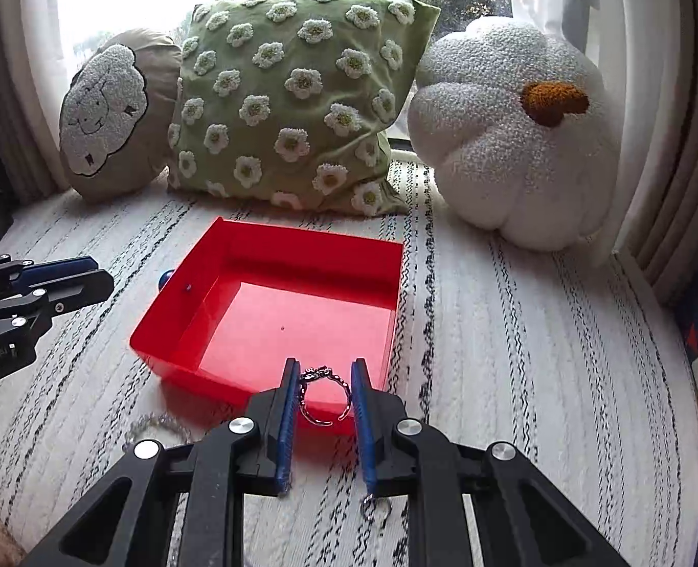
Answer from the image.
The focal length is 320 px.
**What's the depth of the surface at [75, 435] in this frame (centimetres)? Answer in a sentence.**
Looking through the camera, the surface at [75, 435] is about 18.9 cm away.

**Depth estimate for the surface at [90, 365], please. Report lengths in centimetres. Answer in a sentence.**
Relative to the camera, the surface at [90, 365] sits at a depth of 24.5 cm.

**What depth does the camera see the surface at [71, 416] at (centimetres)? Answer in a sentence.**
Measured from the camera, the surface at [71, 416] is 20.1 cm away.

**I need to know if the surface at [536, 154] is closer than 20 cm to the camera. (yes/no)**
no

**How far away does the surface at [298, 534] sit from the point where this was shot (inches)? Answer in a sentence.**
The surface at [298, 534] appears at a camera distance of 6.7 in.

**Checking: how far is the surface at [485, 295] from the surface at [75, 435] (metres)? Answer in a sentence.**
distance from the surface at [485, 295] to the surface at [75, 435] is roughly 0.460 m

